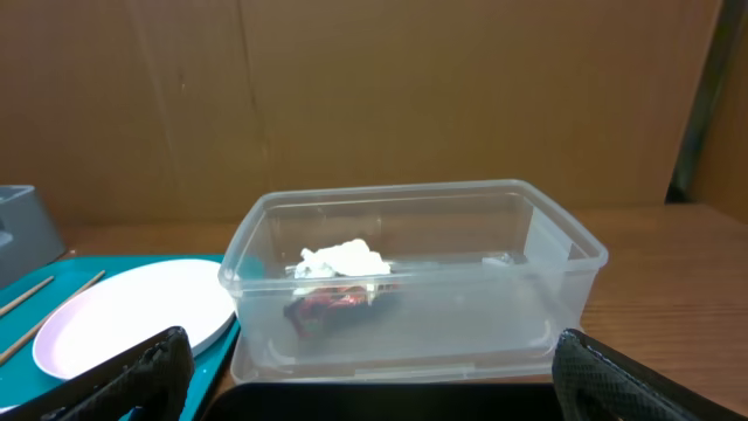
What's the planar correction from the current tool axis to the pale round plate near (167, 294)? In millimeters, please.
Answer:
Left by 235 millimetres, then down by 198 millimetres.
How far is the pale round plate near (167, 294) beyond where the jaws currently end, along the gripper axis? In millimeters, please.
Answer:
~280 millimetres.
